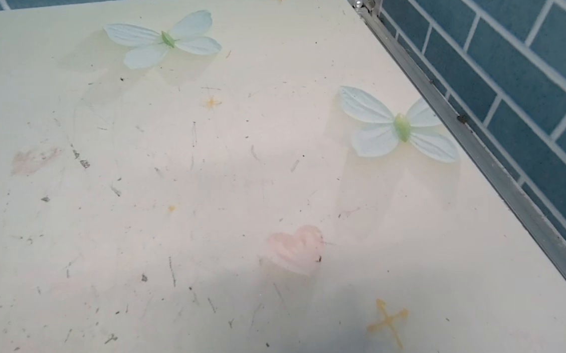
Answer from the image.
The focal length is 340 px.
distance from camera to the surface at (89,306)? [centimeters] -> 19.2 centimeters
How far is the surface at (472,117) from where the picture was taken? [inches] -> 13.6 inches
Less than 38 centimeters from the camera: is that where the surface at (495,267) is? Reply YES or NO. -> YES
